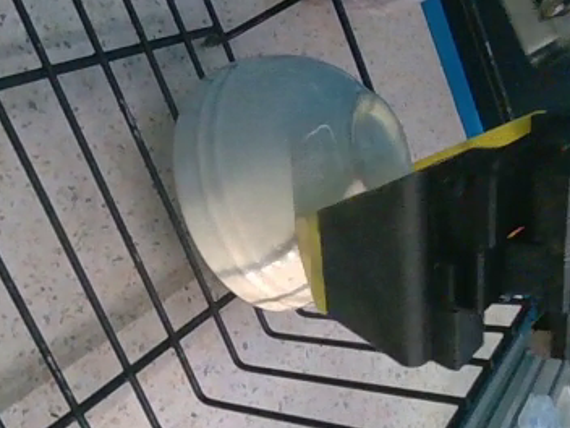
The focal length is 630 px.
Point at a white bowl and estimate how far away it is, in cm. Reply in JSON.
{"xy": [280, 136], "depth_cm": 23.6}
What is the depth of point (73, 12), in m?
0.265
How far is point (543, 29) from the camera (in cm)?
17.8
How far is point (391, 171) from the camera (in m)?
0.269
